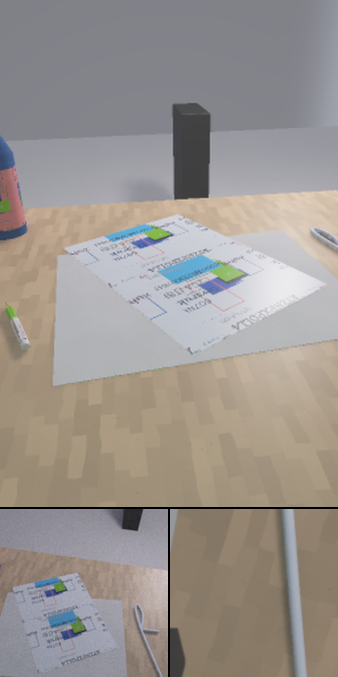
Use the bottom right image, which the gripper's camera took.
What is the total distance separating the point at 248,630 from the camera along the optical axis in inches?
11.96

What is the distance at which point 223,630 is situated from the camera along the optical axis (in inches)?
12.10

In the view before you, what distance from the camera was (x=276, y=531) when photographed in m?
0.292

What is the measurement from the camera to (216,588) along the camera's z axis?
12.01 inches
